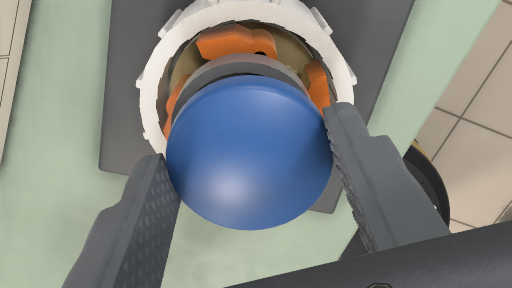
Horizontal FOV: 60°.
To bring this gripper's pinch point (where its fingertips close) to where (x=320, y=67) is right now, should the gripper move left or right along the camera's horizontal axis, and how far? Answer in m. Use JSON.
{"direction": "right", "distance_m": 0.030}

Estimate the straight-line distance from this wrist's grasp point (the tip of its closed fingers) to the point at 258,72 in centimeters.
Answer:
3.1

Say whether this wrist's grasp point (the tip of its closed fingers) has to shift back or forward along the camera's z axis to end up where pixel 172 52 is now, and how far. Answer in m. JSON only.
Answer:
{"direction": "forward", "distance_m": 0.026}

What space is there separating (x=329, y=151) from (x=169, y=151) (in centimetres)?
5.4

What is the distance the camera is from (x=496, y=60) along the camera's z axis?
3.784 feet

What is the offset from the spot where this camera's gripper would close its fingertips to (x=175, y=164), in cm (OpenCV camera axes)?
(-2.5, 0.3, -0.7)

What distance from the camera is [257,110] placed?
0.139 m

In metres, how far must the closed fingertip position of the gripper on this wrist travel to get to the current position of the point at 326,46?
0.060

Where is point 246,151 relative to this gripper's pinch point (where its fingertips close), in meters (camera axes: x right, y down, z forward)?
(0.000, -0.001, -0.013)

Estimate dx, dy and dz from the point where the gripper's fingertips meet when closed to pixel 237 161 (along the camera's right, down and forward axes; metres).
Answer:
(-0.003, 0.002, -0.012)

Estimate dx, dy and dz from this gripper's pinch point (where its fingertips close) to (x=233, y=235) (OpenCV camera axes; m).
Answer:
(-0.013, 0.060, 0.148)

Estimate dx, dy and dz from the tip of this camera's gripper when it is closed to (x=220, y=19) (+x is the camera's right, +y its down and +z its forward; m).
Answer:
(-0.012, -0.053, 0.020)

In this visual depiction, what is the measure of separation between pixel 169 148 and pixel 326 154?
0.053 metres

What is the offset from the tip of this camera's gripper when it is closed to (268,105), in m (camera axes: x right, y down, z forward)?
(0.007, -0.016, -0.017)

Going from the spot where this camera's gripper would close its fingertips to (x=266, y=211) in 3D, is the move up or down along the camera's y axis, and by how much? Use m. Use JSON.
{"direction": "down", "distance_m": 0.020}

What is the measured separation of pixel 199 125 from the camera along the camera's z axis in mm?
142

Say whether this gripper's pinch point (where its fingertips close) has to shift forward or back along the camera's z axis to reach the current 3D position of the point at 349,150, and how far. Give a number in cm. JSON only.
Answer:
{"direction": "back", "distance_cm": 3.7}

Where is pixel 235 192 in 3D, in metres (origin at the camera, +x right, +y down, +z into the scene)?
(-0.007, 0.016, 0.150)

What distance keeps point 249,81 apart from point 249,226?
2.14 inches

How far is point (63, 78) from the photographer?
0.251 meters
